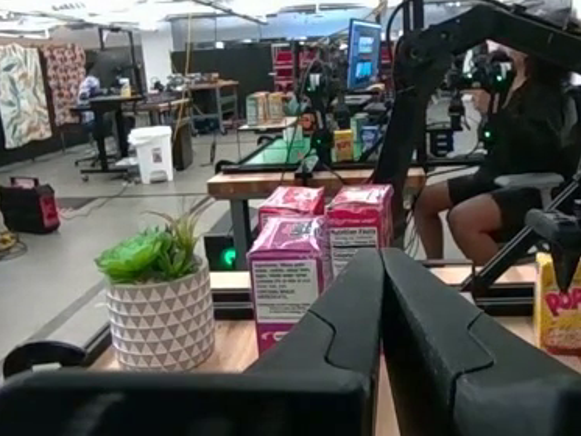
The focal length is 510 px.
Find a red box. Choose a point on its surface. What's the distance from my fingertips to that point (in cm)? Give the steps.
Where the fingertips would meet: at (384, 273), depth ≈ 11.0 cm
Red box: at (295, 201), depth ≈ 39.7 cm
Ahead = object depth - fingertip depth = 39.7 - 11.0 = 28.7 cm
Right of the fingertips ≈ -4.4 cm
Down from the fingertips ≈ -0.6 cm
Distance = √(ahead² + right² + down²) = √(28.7² + (-4.4)² + (-0.6)²) = 29.0 cm
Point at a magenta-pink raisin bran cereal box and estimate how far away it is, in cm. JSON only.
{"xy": [288, 256], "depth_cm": 29.0}
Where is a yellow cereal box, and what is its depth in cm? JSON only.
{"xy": [569, 312], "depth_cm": 61.7}
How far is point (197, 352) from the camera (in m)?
0.655
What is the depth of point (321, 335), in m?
0.067
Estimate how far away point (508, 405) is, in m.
0.047
